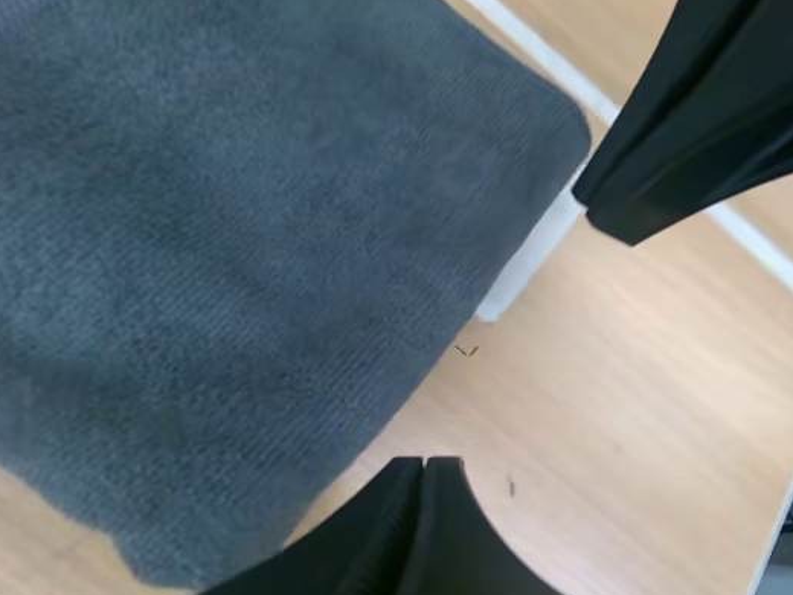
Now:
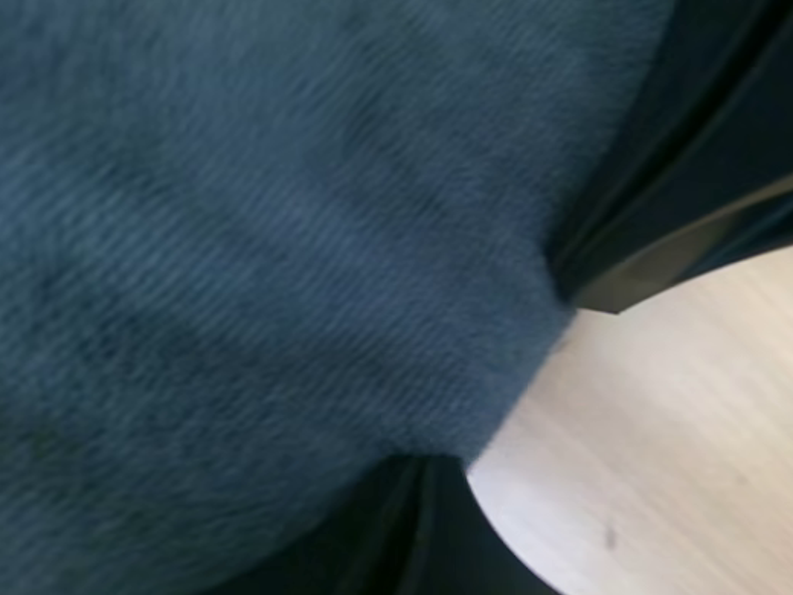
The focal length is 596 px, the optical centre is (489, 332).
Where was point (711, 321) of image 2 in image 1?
[589, 330]
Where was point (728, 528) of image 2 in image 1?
[604, 483]
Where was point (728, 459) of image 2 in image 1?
[604, 432]
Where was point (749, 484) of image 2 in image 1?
[622, 451]
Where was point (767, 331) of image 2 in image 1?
[637, 338]
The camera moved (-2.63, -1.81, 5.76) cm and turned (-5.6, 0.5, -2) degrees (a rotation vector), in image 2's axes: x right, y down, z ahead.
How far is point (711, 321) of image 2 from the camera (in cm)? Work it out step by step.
In image 1: (589, 330)
Lens distortion: small
Corrected for the turn = (589, 330) rotated by (5.6, -0.5, 2) degrees = (585, 275)
Disparity in x = 585 - 711 = -126 px
Pixels from centre = 585 - 489 = 96 px
Depth = (focal length * move right - pixels from centre * move ahead) / disparity = (596 * (-2.63) - 96 * 5.76) / (-126) = (-1567.48 - 552.96) / (-126) = -2120.44 / (-126) = 16.8 cm
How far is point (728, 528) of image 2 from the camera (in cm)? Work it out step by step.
In image 1: (604, 483)
Lens distortion: small
Corrected for the turn = (604, 483) rotated by (5.6, -0.5, 2) degrees = (592, 426)
Disparity in x = 592 - 728 = -136 px
Pixels from centre = 592 - 489 = 103 px
Depth = (focal length * move right - pixels from centre * move ahead) / disparity = (596 * (-2.63) - 103 * 5.76) / (-136) = (-1567.48 - 593.28) / (-136) = -2160.76 / (-136) = 15.9 cm
